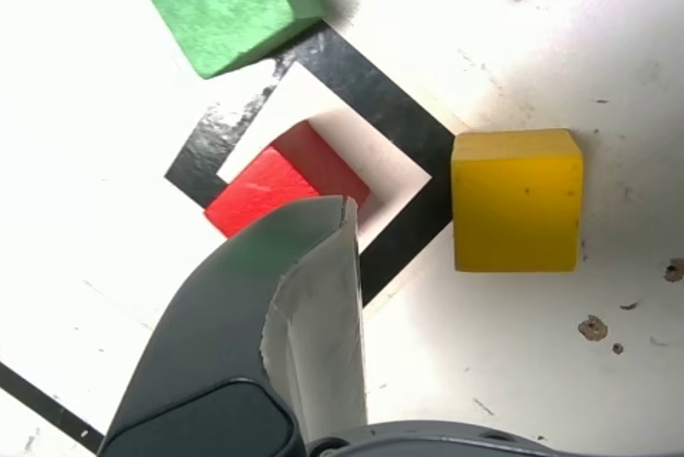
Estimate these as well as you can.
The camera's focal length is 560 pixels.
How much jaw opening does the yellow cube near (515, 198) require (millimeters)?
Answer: 40 mm
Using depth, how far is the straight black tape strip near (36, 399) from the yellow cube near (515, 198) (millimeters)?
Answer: 304 mm
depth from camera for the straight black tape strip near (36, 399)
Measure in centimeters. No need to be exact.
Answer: 33 cm
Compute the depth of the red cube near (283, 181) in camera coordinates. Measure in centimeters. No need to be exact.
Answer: 19 cm
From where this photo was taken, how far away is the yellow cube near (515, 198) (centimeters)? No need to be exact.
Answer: 18 cm
